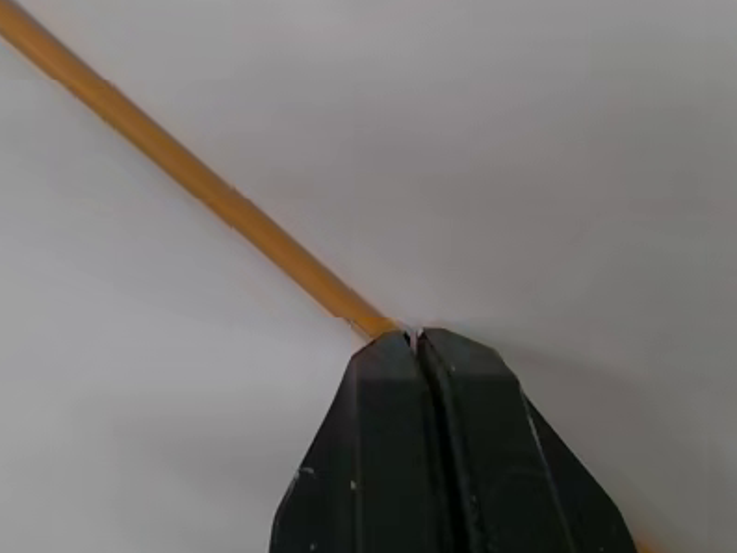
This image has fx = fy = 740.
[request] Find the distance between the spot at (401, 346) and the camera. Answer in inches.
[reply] 3.3 in.
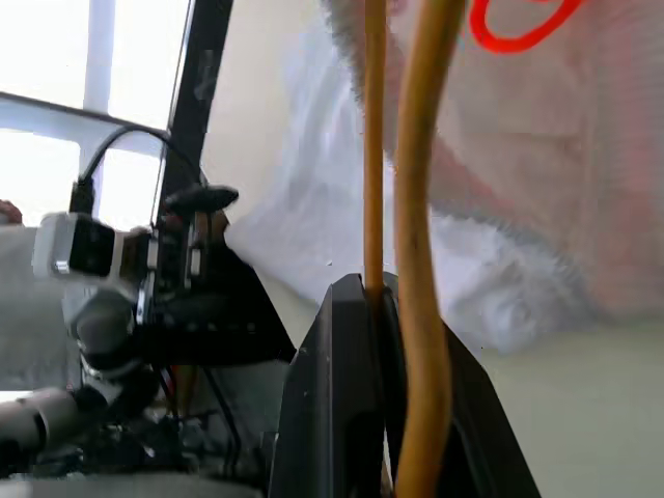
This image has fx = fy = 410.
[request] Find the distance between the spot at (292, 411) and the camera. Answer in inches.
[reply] 2.4 in.
